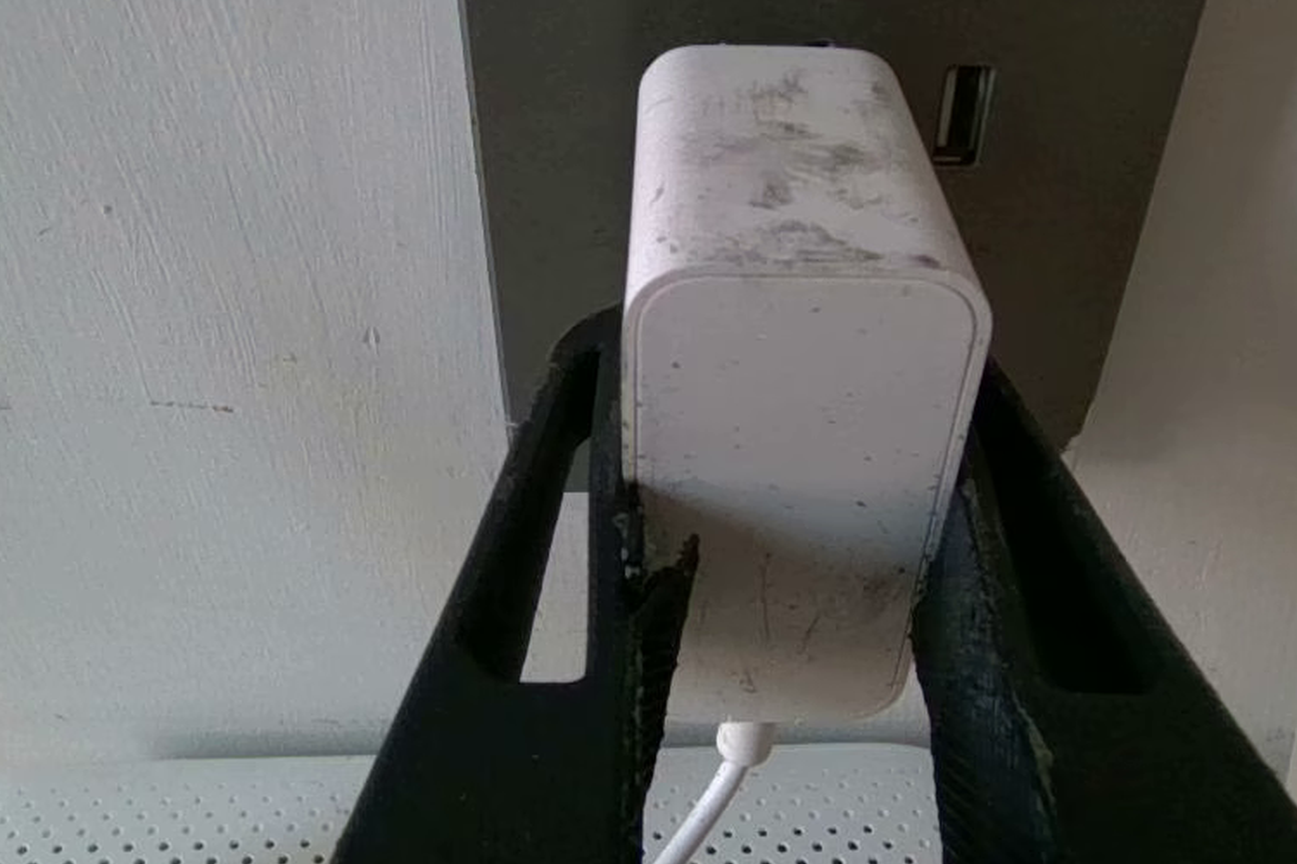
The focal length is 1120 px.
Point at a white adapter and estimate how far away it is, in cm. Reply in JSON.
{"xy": [800, 384], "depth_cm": 9.4}
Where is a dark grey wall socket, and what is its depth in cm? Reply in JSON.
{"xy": [601, 21], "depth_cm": 12.9}
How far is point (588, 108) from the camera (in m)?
0.135
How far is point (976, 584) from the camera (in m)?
0.090
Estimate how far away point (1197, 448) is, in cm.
18.4
